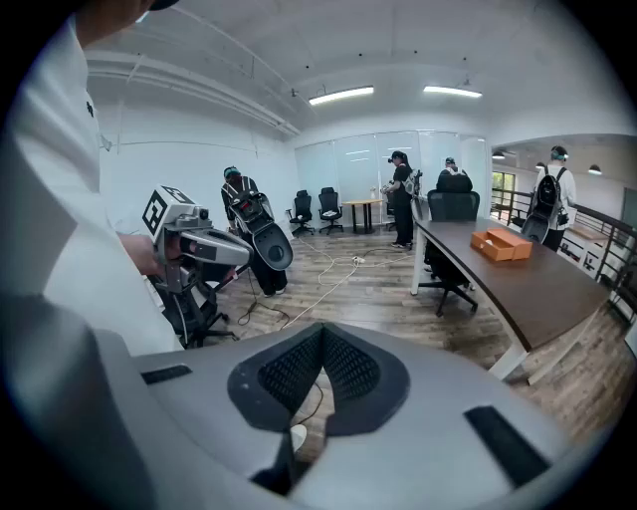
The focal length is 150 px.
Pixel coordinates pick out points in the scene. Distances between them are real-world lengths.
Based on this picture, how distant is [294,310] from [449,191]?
1.950 meters

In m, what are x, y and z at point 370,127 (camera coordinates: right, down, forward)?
(1.220, -3.075, 2.965)

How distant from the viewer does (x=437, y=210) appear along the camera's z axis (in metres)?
1.208

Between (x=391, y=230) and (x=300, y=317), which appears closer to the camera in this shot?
(x=300, y=317)

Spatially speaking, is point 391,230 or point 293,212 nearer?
point 391,230

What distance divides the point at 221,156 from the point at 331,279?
2630mm

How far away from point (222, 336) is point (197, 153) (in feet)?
7.991

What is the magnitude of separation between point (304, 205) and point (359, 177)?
1650 millimetres

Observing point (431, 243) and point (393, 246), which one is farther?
point (393, 246)

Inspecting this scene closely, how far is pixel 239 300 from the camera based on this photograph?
1.748 metres

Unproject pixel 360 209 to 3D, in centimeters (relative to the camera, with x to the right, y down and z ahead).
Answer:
(102.5, -109.6, 372.8)

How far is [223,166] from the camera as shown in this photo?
2047mm

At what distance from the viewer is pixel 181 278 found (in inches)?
8.05

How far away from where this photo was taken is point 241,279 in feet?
7.341

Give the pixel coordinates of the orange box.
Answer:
(506, 243)

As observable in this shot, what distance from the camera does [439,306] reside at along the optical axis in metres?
1.109

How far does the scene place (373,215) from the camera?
3.762 m

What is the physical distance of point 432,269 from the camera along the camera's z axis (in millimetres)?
1085
